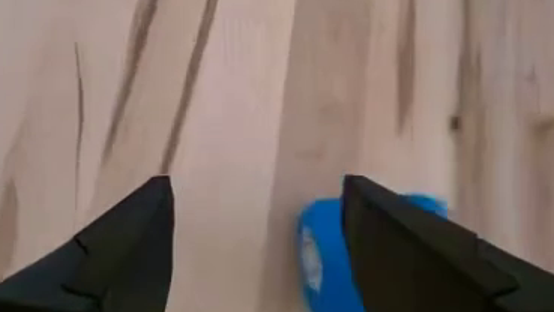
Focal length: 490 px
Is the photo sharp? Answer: No, it's blurry.
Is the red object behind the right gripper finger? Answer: The object partly behind the right gripper finger is blue, not red.
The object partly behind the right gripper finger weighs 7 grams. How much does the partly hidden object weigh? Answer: It weighs 7 grams.
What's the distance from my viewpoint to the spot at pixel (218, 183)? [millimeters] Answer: roughly 255mm
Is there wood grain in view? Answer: Yes, on the surface.
